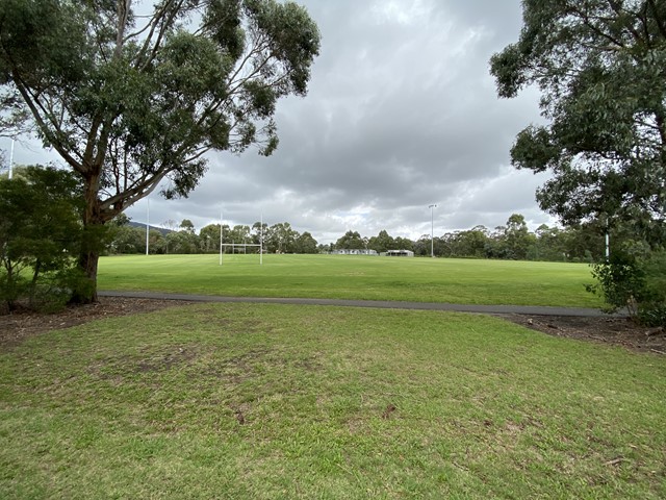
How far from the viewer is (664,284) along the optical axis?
6938 mm

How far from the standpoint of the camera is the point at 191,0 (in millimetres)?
9836

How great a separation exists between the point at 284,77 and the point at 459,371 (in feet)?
37.4

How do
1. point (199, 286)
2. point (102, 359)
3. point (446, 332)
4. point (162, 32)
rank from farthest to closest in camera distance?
point (199, 286)
point (162, 32)
point (446, 332)
point (102, 359)

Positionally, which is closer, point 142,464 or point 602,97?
point 142,464

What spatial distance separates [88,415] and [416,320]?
6.62 m

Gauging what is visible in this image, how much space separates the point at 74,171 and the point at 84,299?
3885 mm

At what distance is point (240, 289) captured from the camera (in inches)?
548

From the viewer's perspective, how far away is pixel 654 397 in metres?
3.78

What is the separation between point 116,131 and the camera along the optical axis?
7.59 metres

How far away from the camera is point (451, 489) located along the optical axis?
2.20 m

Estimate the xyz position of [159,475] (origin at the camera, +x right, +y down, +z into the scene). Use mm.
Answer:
(-1286, 1672, 2293)

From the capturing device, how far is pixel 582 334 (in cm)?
703

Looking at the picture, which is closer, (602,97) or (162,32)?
(602,97)

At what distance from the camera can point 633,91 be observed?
4.99 metres

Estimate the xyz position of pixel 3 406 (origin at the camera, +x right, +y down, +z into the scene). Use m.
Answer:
(-3.51, 1.67, 3.29)

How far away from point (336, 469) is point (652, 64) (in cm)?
738

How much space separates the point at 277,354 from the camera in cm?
500

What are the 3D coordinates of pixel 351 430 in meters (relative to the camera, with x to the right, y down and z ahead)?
(0.17, 1.69, 2.89)

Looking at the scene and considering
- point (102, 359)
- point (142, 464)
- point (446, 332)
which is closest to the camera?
point (142, 464)

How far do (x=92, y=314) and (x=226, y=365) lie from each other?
20.2ft

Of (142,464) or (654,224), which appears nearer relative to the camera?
(142,464)

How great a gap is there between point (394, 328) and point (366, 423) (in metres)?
4.09
